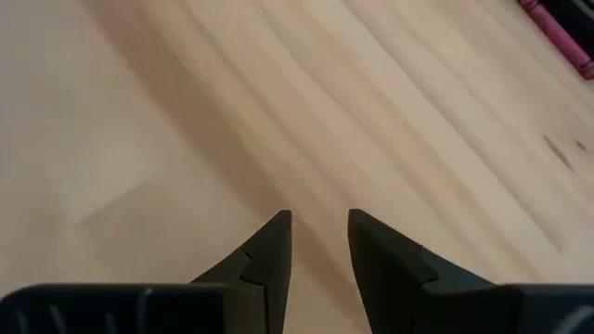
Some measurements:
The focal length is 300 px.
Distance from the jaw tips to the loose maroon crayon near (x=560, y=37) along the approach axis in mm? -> 151 mm
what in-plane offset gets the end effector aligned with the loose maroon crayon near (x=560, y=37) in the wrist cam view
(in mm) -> Right: 189 mm, up: 69 mm
